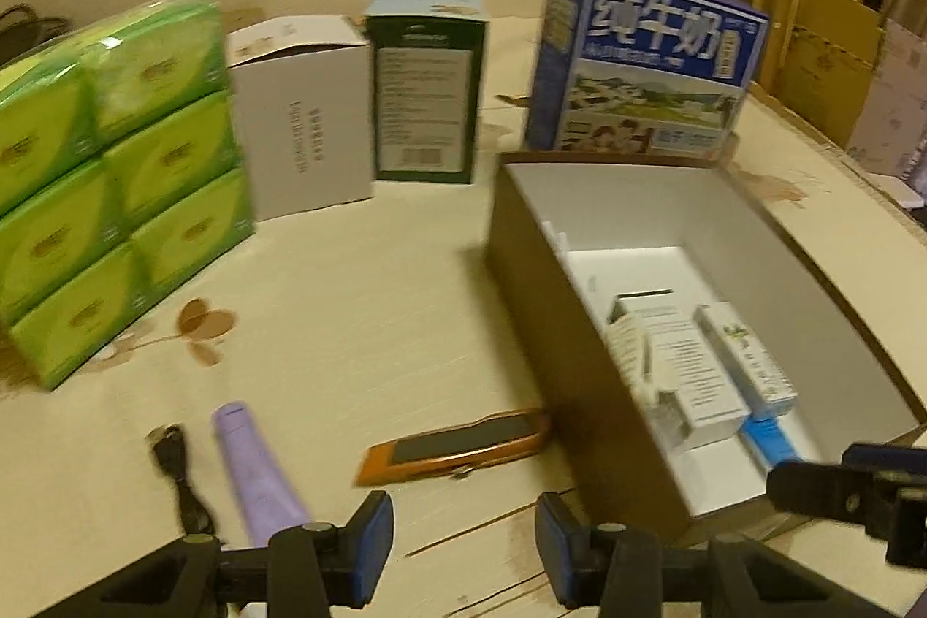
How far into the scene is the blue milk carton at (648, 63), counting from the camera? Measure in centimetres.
~45.7 cm
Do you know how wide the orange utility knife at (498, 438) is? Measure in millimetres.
~33 mm
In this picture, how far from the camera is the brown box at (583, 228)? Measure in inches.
~20.5 in
